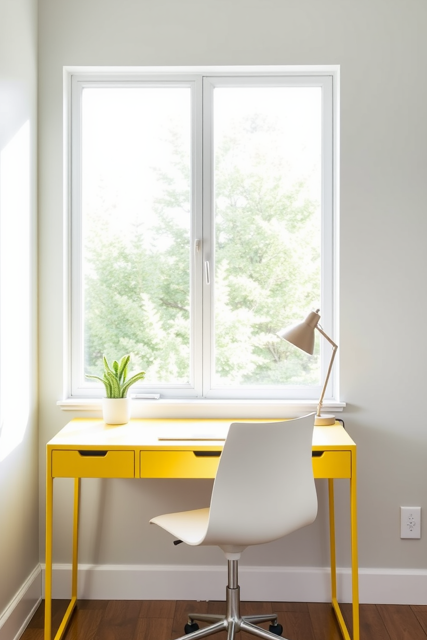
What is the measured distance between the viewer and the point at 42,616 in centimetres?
239

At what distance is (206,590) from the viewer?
8.21 feet

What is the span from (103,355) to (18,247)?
647 mm

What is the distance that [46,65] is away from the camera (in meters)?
2.50

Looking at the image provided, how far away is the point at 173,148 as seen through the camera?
2.63 m

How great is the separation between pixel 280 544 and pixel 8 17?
2.41 metres

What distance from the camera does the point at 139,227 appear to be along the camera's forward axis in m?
2.63

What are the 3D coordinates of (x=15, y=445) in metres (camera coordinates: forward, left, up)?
(2.26, 0.79, -0.50)

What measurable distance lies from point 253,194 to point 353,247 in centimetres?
51

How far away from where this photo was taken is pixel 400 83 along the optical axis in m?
2.48

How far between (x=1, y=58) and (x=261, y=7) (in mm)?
1130

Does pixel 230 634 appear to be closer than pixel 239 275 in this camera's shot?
Yes

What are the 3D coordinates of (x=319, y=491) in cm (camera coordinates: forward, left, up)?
(253, -47, -75)

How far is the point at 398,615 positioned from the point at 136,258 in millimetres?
1898

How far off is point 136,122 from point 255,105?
553 millimetres

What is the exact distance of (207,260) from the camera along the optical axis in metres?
2.62

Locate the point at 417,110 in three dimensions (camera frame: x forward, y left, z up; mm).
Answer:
(2484, -880, 902)

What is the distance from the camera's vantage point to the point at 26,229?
2.37 metres

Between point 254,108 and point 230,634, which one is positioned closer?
point 230,634

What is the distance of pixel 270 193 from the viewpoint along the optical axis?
104 inches

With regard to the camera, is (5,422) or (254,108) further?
(254,108)
